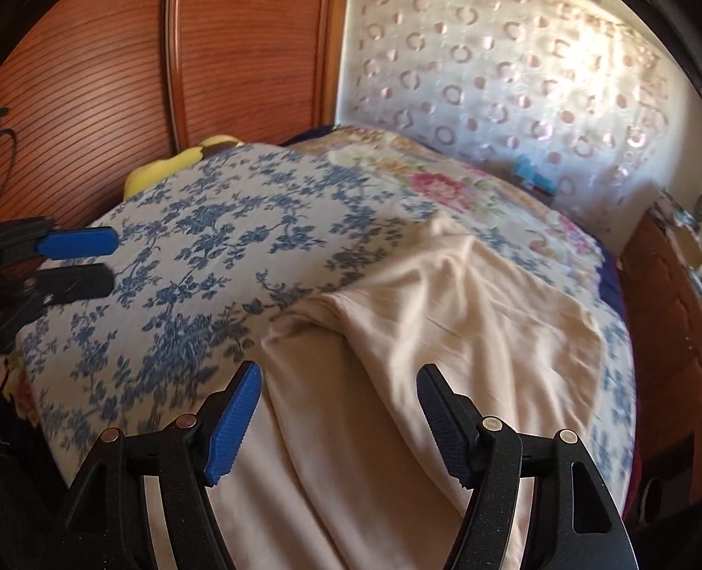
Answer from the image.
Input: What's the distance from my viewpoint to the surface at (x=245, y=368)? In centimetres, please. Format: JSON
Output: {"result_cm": 10.5}
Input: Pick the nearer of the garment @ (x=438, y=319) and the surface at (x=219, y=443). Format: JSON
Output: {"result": "surface at (x=219, y=443)"}
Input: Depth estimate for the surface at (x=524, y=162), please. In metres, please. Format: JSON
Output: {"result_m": 1.476}
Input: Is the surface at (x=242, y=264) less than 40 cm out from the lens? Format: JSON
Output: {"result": true}
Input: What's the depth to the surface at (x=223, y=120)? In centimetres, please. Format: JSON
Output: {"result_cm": 76.8}
